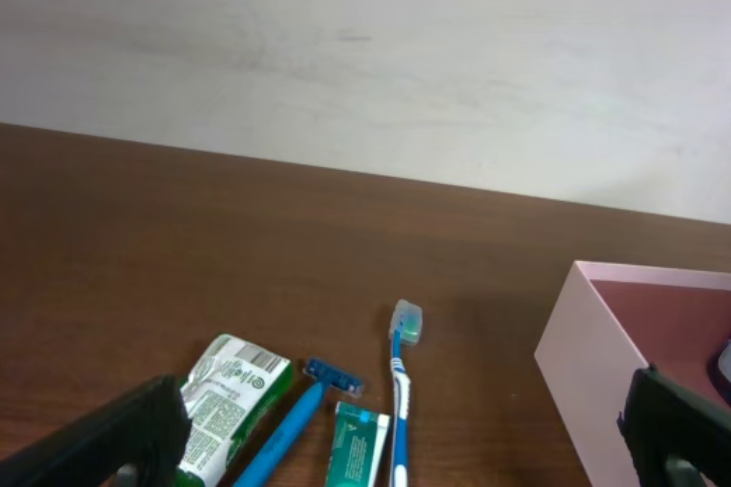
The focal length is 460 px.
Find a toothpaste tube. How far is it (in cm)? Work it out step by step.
Pixel: (362, 425)
Opposite edges: (334, 444), (381, 450)
Span in pixels = √((381 − 334)² + (450 − 444)²) = 47 px
Actual span ≈ 2.7 cm
Distance = focal length × actual span ÷ span in pixels = 460 × 2.7 ÷ 47 = 26.4 cm
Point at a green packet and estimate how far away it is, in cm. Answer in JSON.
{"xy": [242, 375], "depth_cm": 26.2}
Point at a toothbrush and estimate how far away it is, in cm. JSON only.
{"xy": [406, 316], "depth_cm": 36.0}
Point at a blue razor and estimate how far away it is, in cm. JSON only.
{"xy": [331, 376], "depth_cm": 29.9}
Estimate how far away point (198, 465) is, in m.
0.216
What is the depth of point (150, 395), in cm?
8.3
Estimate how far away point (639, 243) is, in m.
0.575
